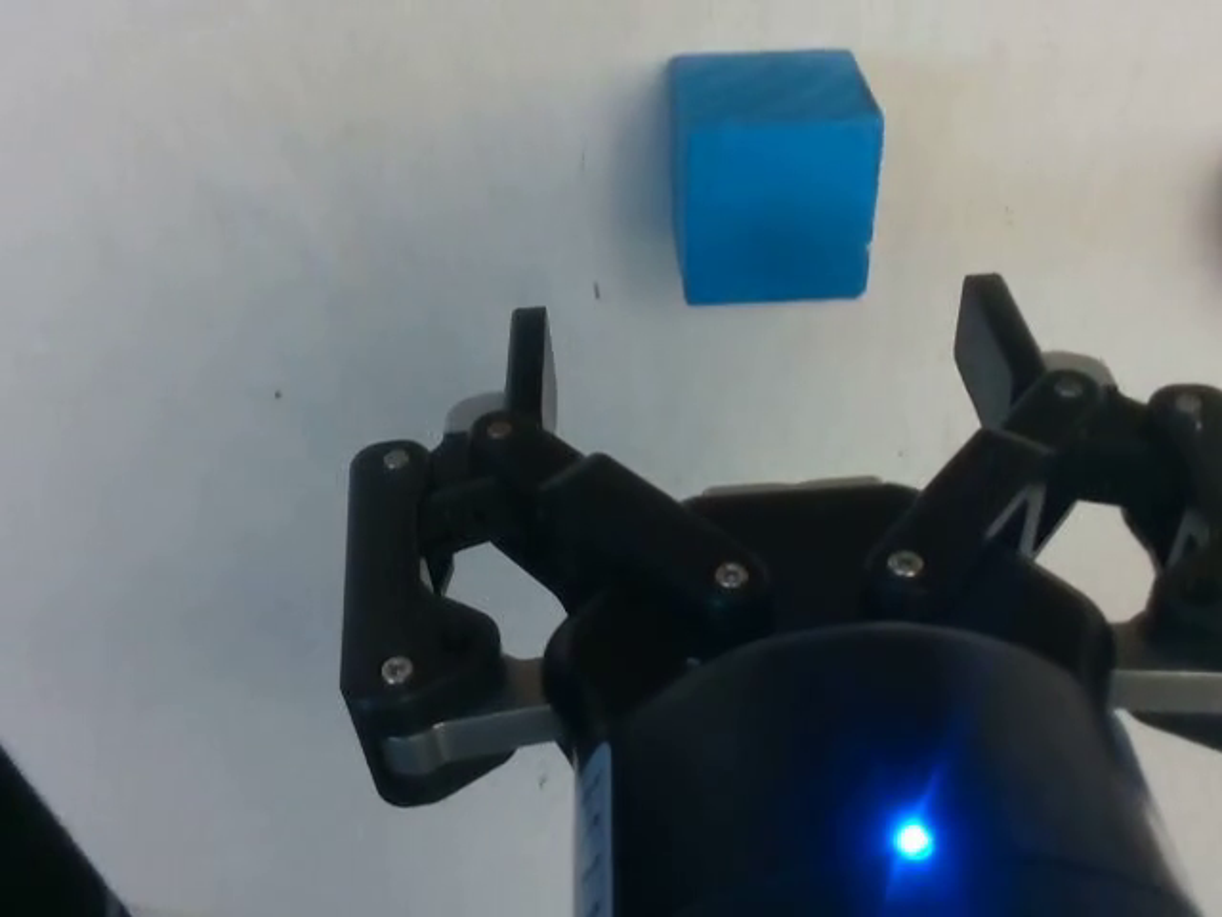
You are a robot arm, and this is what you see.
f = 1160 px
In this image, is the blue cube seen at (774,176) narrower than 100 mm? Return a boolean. true
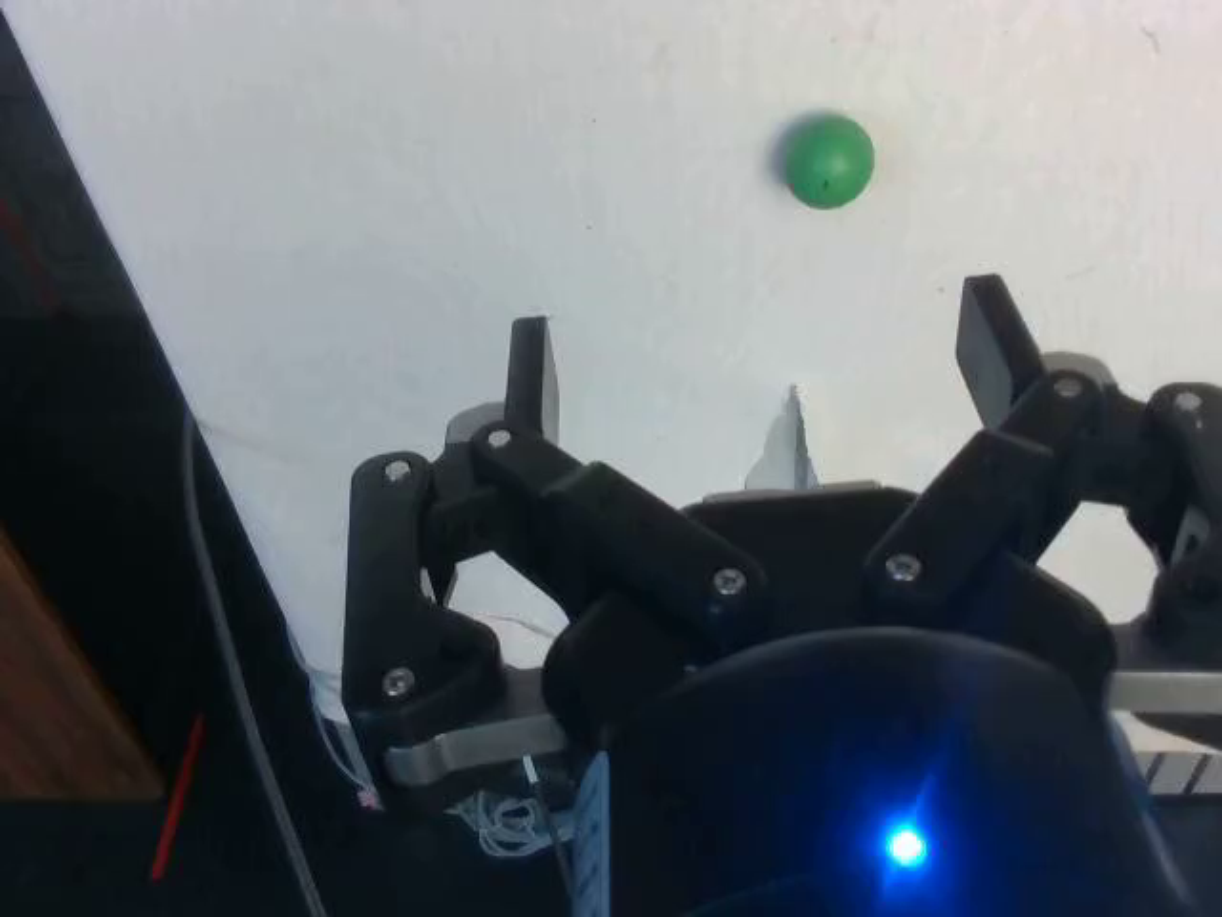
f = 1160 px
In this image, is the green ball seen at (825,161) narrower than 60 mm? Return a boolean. true
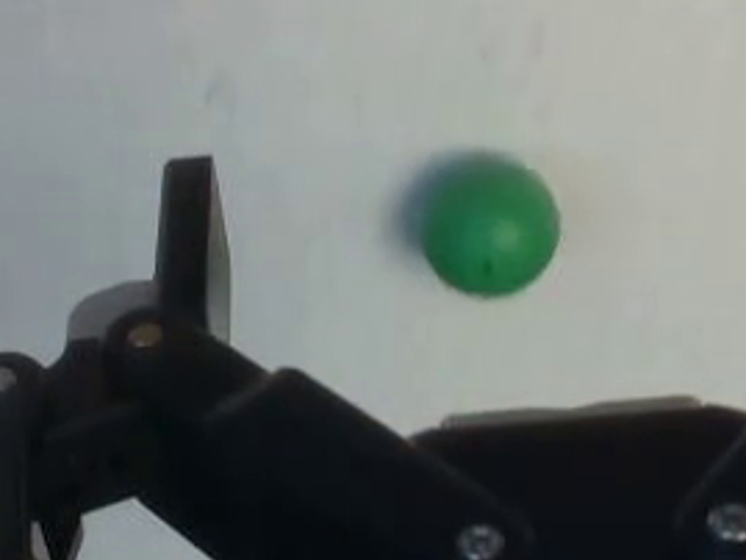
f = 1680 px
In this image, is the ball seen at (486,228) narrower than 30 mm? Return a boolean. false
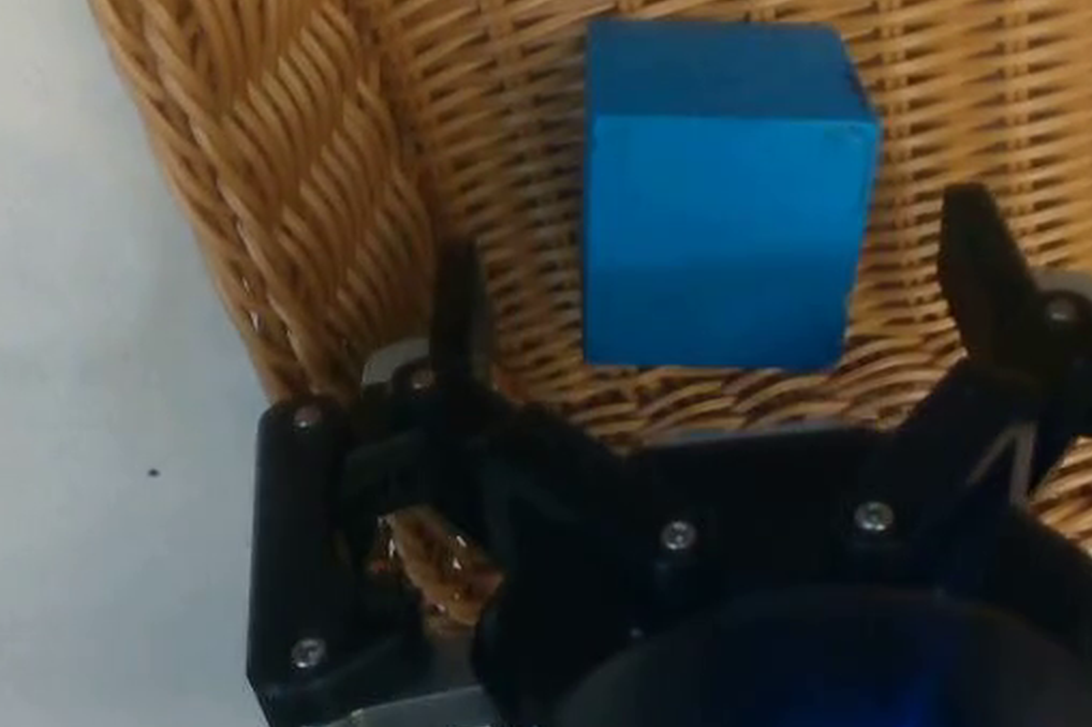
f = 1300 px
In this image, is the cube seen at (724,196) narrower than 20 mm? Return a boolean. false
